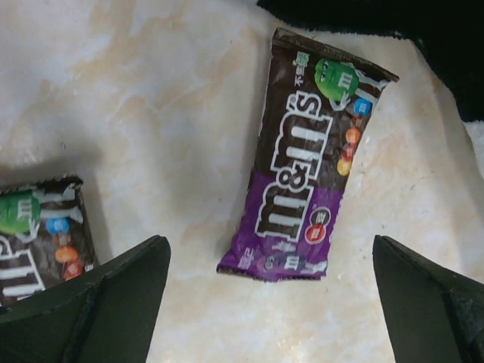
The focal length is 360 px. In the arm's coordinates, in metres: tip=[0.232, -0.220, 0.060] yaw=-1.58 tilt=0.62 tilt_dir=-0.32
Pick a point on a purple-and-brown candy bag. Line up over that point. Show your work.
Purple-and-brown candy bag: at (302, 158)
Going straight down, the gripper lands at: (257, 221)
Gap right in the picture ≈ 0.022 m
Gap up in the picture ≈ 0.031 m
Picture right, in the arm's axes = (cos(yaw), sin(yaw)) = (cos(-1.58), sin(-1.58)) = (-0.009, -1.000)
Picture up, in the arm's axes = (-sin(yaw), cos(yaw)) = (1.000, -0.009)
Move = gap right · picture right + gap up · picture up = 0.022 · (-0.009, -1.000) + 0.031 · (1.000, -0.009) = (0.031, -0.022) m
Target = tip + move = (0.232, -0.220) + (0.031, -0.022) = (0.263, -0.242) m
Length of the move = √(0.031² + (-0.022)²) = 0.038 m
Lined up already (within 0.02 m)? 0.038 ≥ 0.02, so no
